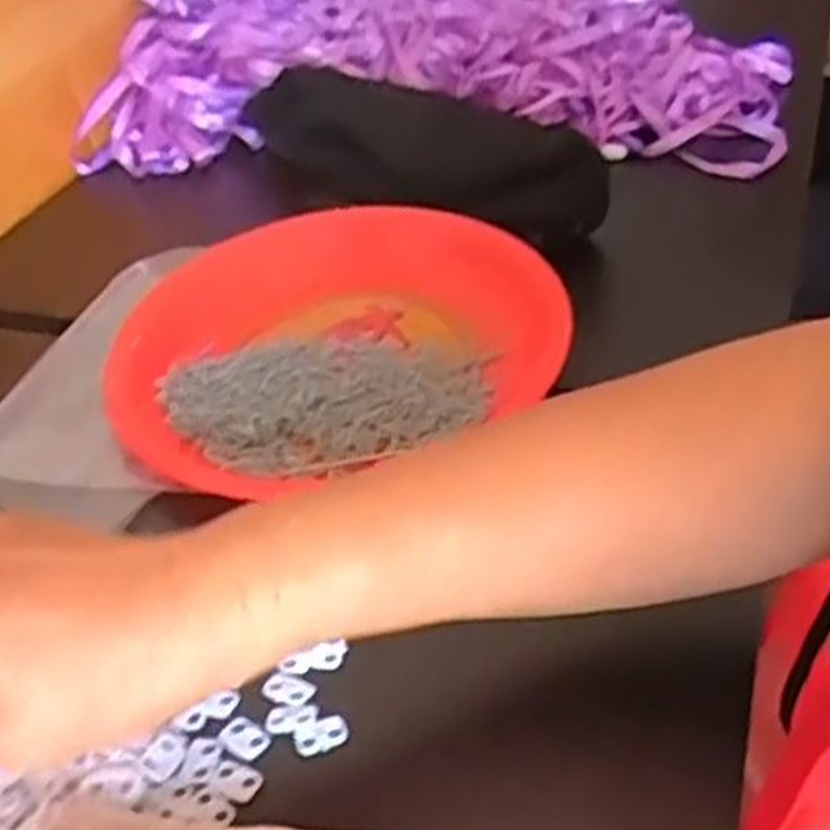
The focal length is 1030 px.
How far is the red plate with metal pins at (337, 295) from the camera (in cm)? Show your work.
Endpoints: (109, 426), (550, 264)
Real span ≈ 24.4 cm
Span in the image = √((550 - 109)² + (426 - 264)²) = 470 px
Distance = focal length × real span / span in the image = 1030 × 24.4 / 470 = 53.5 cm
